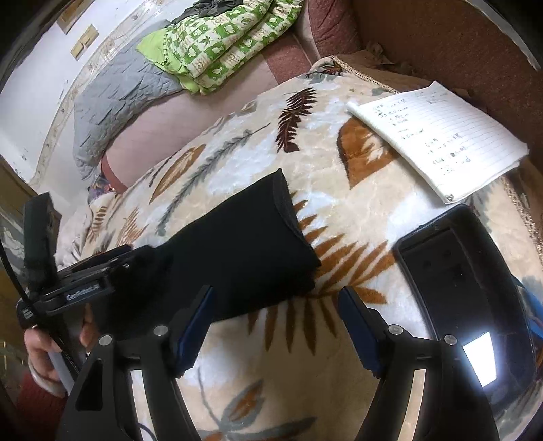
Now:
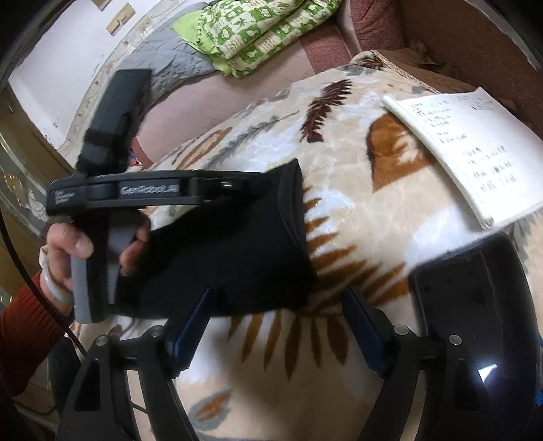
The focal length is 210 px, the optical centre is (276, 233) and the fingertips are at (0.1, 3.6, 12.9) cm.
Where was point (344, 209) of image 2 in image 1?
[329, 206]
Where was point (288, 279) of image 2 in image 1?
[293, 270]
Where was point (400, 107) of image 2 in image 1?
[363, 111]
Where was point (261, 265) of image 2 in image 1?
[267, 263]
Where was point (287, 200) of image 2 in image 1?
[283, 204]
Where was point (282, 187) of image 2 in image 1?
[276, 194]
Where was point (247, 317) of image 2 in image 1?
[263, 310]
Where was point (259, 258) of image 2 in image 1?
[265, 258]
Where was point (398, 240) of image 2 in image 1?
[378, 224]
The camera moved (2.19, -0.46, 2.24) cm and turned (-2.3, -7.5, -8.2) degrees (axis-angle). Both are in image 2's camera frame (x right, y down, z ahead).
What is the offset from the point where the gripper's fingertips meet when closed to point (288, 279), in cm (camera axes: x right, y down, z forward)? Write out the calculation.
In image 1: (293, 270)
Lens distortion: small
Corrected for the turn = (293, 270) rotated by (2.3, 7.5, 8.2) degrees = (316, 266)
Disparity in x = 316 − 288 = 28 px
Pixels from centre = 316 − 276 = 40 px
Depth = (focal length × move right − pixels from centre × move ahead) ÷ disparity = (210 × 2.19 − 40 × 2.24) ÷ 28 = (459.9 − 89.6) ÷ 28 = 370.3 ÷ 28 = 13.2 cm
Right of the camera = (x − centre x) × depth ÷ focal length = (288 − 276) × 13.2 ÷ 210 = 0.8 cm
Down from the camera = (y − centre y) × depth ÷ focal length = (279 − 233) × 13.2 ÷ 210 = 2.9 cm
From the fingertips = (right, down, depth) − fingertips = (0.8, 2.9, 13.2) − (0.1, 3.6, 12.9) = (0.7, -0.7, 0.3) cm
Between the fingers? yes
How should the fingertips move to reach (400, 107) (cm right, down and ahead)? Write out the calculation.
In image 1: (363, 111)
Lens distortion: too large to triangulate
Depth by eye ≈ 16.2 cm
Right of the camera ≈ 13.1 cm
Down from the camera ≈ -13.3 cm
From the fingertips = (right, down, depth) − fingertips = (13.1, -13.3, 16.2) − (0.1, 3.6, 12.9) = (13.0, -16.9, 3.3) cm
Between the fingers? no
